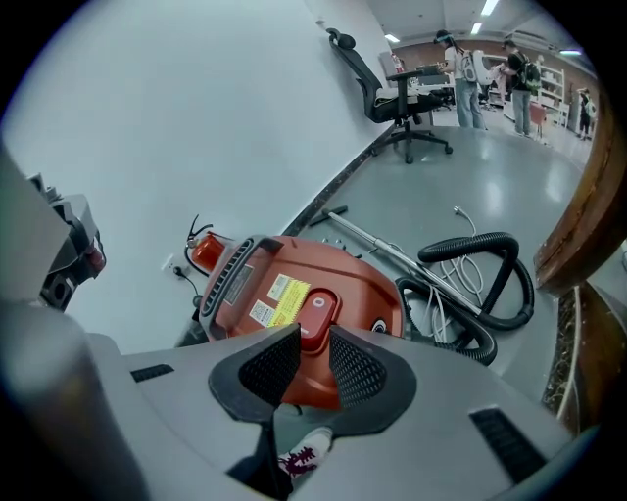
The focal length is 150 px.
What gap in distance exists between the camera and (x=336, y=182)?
1022 mm

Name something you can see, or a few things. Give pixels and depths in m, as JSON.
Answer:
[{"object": "switch", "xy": [315, 306], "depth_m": 0.129}]

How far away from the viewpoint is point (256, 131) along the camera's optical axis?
56.3 centimetres

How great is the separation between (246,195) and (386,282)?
0.70 metres

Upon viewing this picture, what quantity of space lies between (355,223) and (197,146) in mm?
819

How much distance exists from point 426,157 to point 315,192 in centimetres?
94.4

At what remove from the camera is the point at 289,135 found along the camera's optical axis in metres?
0.68

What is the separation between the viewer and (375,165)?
3.504ft

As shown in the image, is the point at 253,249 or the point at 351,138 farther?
the point at 351,138

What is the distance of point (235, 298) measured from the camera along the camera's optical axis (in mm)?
176

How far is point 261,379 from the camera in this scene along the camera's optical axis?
6.6 centimetres

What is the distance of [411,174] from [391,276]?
2.526ft

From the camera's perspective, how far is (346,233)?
2.522ft

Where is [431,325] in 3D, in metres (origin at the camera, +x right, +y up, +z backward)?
(0.366, -0.228, -0.364)

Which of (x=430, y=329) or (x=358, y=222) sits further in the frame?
(x=358, y=222)

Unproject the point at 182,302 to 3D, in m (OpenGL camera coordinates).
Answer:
(-0.625, -0.241, -0.551)

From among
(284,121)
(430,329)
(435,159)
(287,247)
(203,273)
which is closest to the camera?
(287,247)

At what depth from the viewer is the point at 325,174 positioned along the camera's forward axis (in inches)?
36.88
